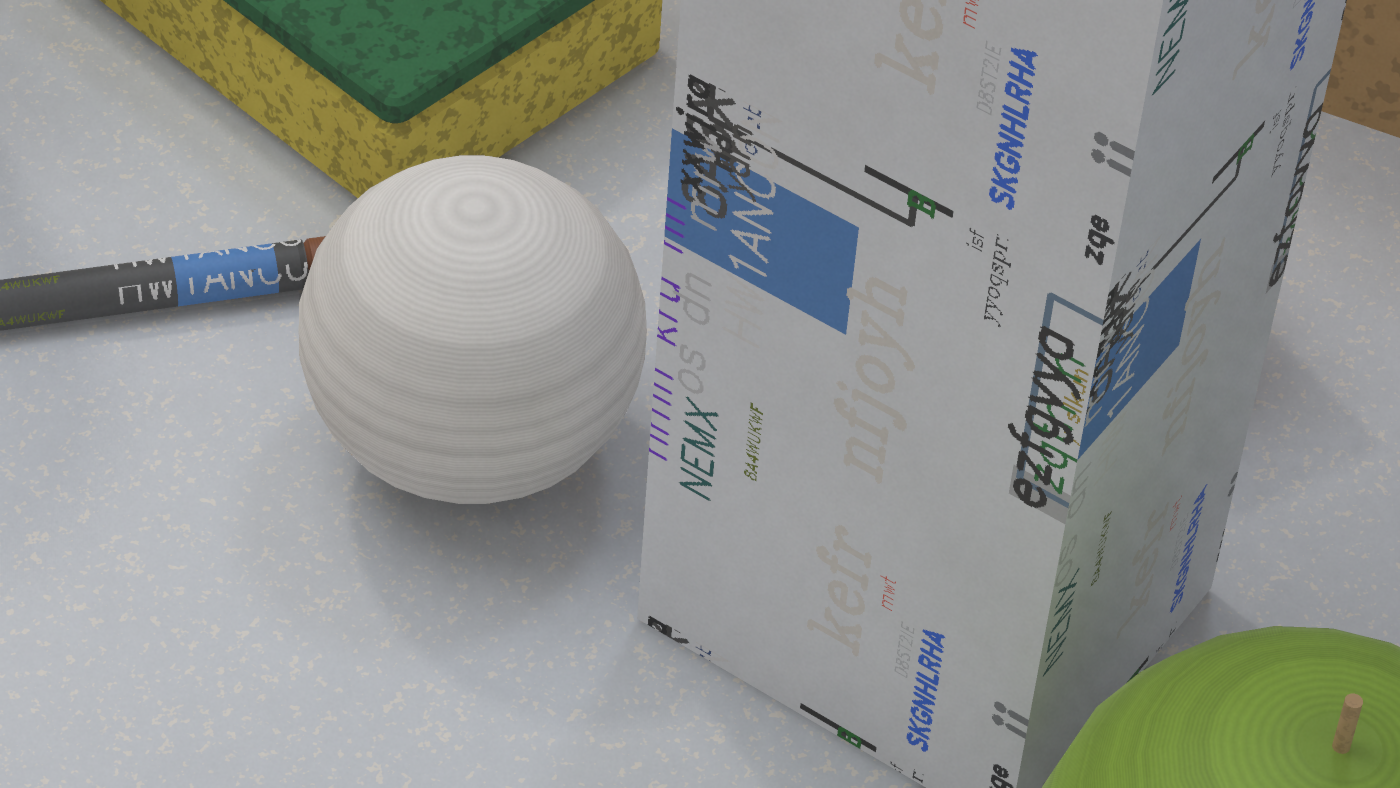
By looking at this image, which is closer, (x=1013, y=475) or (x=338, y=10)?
(x=1013, y=475)

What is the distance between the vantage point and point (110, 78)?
0.751m

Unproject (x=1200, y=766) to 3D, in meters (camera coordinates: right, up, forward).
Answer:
(0.069, -0.051, 0.571)

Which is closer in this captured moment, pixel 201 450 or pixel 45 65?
pixel 201 450

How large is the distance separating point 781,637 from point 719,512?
0.080 feet

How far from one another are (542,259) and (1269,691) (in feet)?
0.467

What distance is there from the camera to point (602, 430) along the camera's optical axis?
666mm

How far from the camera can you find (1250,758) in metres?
0.569

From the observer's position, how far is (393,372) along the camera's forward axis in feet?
2.132

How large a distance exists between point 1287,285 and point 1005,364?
0.167m

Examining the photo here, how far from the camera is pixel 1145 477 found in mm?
616

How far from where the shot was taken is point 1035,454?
0.586 meters

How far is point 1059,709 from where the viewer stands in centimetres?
63.7

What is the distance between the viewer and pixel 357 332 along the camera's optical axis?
652 millimetres

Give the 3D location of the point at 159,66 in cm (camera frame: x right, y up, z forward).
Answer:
(-9.8, 6.0, 75.4)

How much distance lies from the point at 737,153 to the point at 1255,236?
0.259ft

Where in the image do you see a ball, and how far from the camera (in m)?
(472, 330), 0.647 m

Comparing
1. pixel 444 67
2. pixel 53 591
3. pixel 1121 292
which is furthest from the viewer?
pixel 444 67
